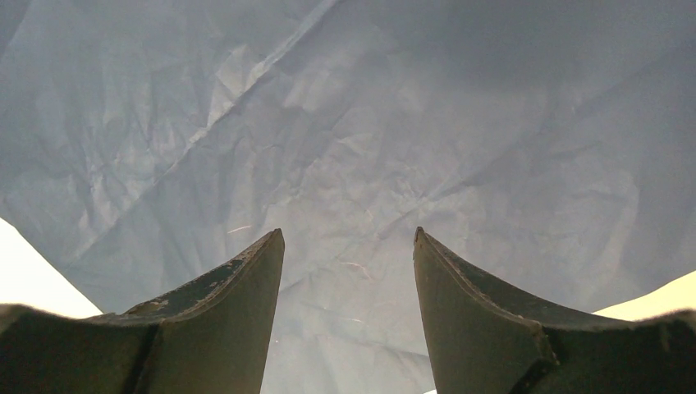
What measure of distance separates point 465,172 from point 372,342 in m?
0.16

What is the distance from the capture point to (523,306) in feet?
0.24

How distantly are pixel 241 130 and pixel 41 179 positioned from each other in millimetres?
180

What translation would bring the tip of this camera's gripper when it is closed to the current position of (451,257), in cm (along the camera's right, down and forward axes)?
(3.3, 0.2, -3.8)

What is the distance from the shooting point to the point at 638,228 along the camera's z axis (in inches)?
8.60

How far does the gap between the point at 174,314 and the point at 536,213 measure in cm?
22.0

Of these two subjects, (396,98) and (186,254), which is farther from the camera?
(186,254)

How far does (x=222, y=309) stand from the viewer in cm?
7.9

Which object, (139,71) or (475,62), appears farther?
(139,71)

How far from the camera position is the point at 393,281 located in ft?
0.86

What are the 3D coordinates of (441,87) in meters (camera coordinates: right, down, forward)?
(0.053, -0.064, 0.205)

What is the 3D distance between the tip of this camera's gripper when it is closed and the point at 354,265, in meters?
0.12

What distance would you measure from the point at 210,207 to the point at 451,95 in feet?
0.61

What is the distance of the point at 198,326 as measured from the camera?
66 mm

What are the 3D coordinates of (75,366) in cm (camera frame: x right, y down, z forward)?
(-3.2, 2.0, 4.1)

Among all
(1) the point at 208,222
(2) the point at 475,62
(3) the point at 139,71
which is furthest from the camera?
(1) the point at 208,222

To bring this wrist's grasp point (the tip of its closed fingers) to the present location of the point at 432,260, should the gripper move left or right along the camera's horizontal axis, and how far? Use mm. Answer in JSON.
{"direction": "right", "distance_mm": 28}

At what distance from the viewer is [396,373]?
11.74 inches

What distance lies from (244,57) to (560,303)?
26.9 cm

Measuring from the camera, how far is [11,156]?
0.27 meters

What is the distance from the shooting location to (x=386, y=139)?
0.731ft

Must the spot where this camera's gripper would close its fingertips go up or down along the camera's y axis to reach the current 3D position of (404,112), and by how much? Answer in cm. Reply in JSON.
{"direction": "up", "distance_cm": 6.8}

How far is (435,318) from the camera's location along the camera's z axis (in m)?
0.11

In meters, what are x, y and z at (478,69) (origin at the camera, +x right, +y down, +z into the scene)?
(0.072, -0.072, 0.198)

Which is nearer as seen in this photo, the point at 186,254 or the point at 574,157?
the point at 574,157

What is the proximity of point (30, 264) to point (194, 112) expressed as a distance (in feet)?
0.77

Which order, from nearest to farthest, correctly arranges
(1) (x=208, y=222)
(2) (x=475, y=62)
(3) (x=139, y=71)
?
(2) (x=475, y=62) → (3) (x=139, y=71) → (1) (x=208, y=222)
